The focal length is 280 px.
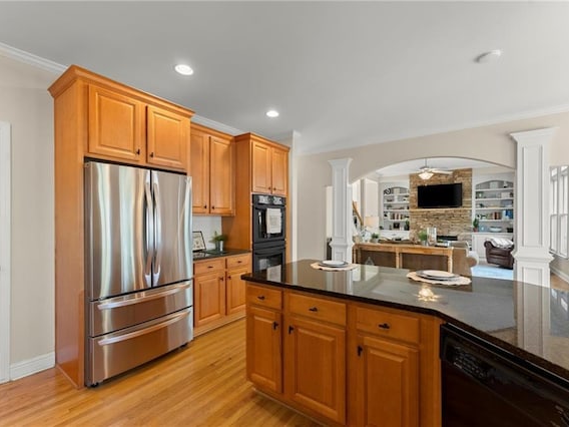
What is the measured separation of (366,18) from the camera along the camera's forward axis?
1888mm

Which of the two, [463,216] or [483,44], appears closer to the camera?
[483,44]

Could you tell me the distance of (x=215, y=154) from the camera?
3817 mm

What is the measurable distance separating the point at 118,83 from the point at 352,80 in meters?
2.11

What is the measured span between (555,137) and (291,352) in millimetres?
3815

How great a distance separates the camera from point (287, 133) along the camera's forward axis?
15.1ft

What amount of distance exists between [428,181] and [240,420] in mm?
9623

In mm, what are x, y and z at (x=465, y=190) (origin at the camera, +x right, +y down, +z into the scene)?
(5799, -725, 9047)

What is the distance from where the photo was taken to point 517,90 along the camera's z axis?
2.91m

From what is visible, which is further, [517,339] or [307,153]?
[307,153]

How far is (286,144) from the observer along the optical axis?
4746 millimetres

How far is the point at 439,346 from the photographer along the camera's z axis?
1342mm

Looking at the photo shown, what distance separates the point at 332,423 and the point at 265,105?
3138 millimetres

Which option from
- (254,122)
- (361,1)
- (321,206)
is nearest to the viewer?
(361,1)

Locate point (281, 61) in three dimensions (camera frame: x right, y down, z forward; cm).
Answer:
(-2, -131, 244)

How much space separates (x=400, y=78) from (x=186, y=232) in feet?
8.53

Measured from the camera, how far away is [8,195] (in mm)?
2357

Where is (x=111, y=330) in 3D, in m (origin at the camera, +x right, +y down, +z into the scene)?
(-1.41, 0.95, 2.34)

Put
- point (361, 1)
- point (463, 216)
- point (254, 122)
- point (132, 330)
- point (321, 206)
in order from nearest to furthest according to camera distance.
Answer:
point (361, 1)
point (132, 330)
point (254, 122)
point (321, 206)
point (463, 216)

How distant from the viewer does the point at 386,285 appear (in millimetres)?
1845

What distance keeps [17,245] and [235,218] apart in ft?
7.57

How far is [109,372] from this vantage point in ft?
7.63

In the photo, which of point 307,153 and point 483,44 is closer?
point 483,44
